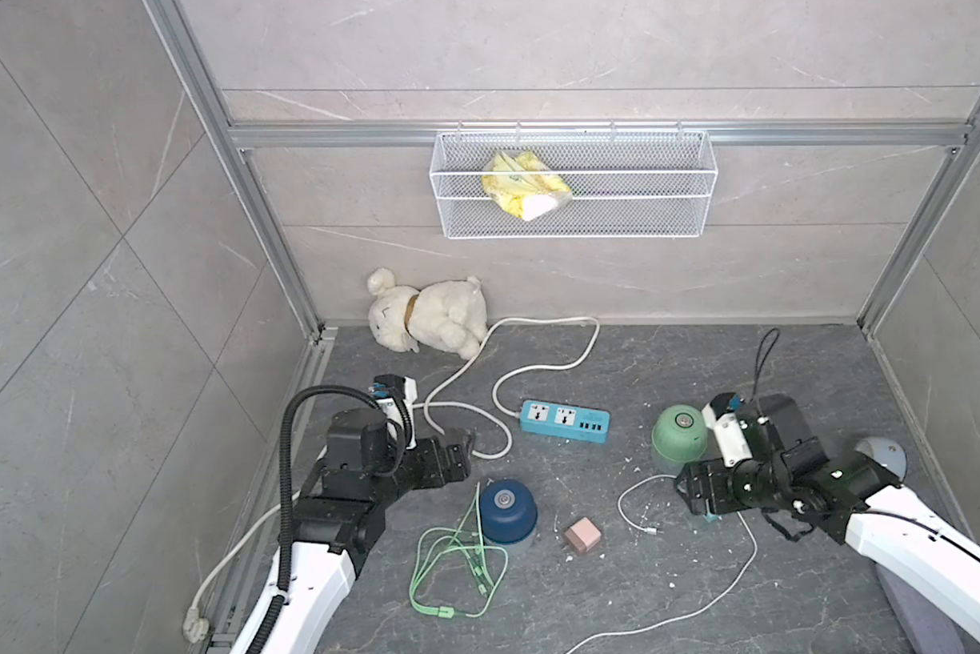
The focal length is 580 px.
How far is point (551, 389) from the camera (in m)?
1.128
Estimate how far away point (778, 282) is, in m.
1.195
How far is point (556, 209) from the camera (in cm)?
88.1
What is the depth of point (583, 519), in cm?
92.8
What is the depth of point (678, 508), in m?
0.965
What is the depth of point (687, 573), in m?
0.895
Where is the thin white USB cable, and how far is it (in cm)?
(743, 520), 94.6 cm
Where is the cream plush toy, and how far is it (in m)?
(457, 324), 1.107 m
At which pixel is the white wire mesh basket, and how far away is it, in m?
(621, 176), 0.928 m
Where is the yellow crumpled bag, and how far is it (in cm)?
(523, 183), 86.5 cm
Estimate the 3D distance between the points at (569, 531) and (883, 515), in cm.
50.3
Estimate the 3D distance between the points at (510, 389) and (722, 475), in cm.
51.4
